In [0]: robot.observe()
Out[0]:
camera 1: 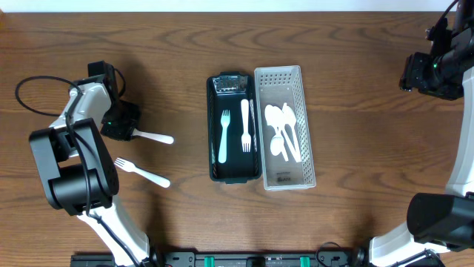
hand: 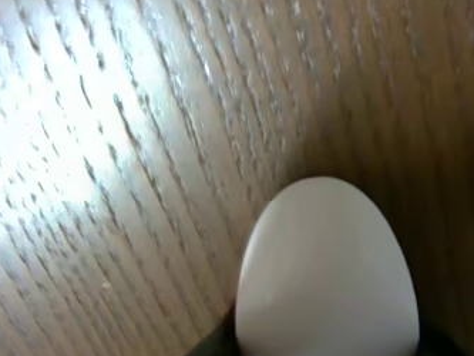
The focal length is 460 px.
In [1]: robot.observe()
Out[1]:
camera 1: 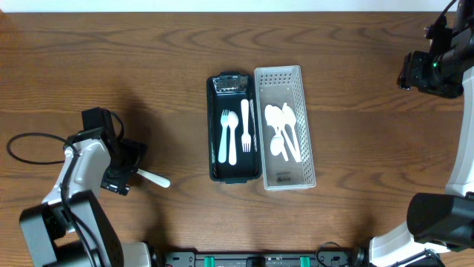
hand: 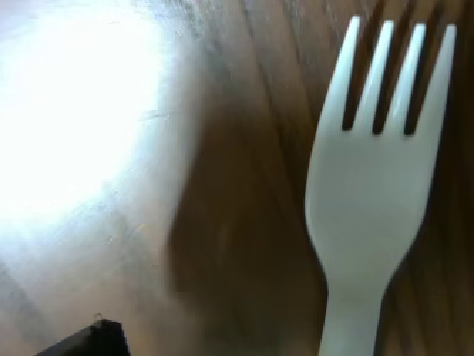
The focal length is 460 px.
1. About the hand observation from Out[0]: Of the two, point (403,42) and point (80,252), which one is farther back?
point (80,252)
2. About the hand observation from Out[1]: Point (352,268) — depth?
4.2 inches
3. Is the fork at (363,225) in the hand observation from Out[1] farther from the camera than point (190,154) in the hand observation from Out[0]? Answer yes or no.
yes
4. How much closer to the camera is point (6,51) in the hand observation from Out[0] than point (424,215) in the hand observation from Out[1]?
0.8 inches
